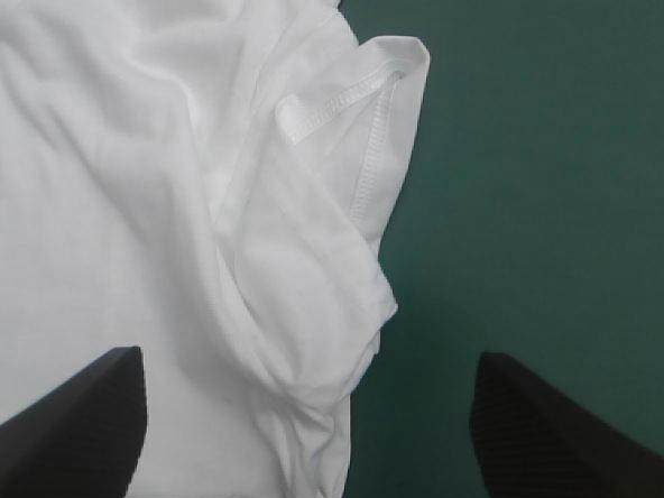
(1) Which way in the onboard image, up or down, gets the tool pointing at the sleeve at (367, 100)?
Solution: up
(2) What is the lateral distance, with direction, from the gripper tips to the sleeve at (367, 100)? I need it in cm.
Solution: right: 2.8 centimetres
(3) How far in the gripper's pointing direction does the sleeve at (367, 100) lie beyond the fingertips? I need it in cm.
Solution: approximately 16.7 centimetres
